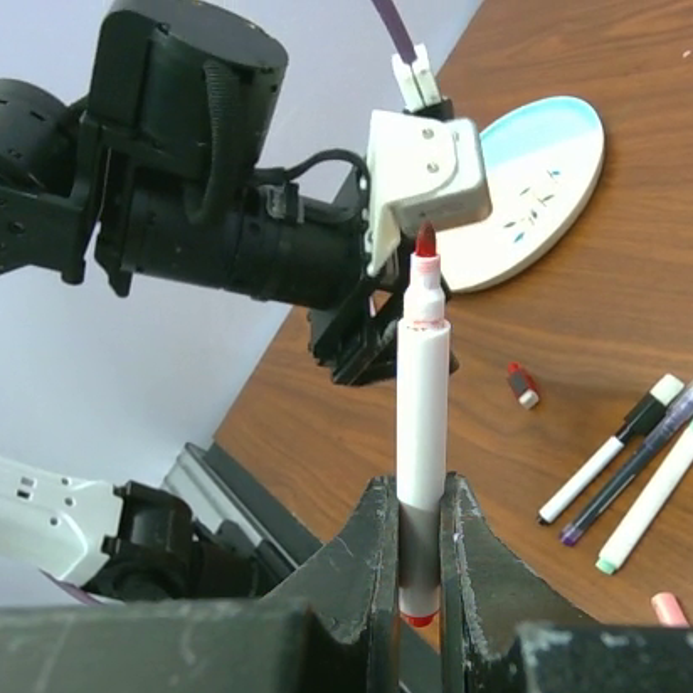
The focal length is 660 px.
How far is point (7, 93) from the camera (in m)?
0.284
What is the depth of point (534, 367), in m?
0.485
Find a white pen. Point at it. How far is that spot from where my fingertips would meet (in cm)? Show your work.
Where the fingertips would meet: pixel (421, 492), depth ≈ 14.9 cm
White pen: pixel (423, 359), depth ≈ 11.3 cm
Ahead = object depth − fingertip depth = 11.3 − 14.9 = -3.6 cm
Right of the fingertips ≈ 0.1 cm
Down from the fingertips ≈ -2.7 cm
Distance = √(ahead² + right² + down²) = √((-3.6)² + 0.1² + (-2.7)²) = 4.5 cm
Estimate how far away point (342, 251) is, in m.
0.328
